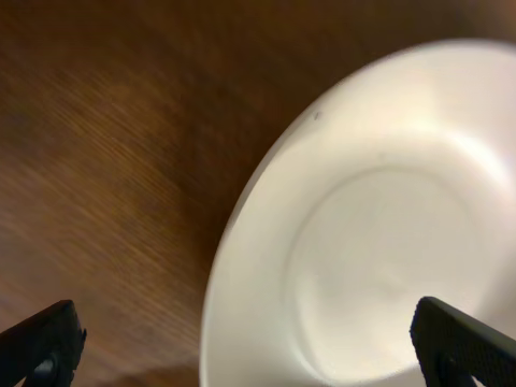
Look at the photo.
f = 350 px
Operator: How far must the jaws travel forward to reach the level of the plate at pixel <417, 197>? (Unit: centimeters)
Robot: Around 8.8 centimeters to go.
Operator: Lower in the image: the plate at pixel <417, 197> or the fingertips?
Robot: The fingertips are lower in the image.
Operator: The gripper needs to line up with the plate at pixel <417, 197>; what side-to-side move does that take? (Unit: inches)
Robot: Looks like 3.4 inches to the right.
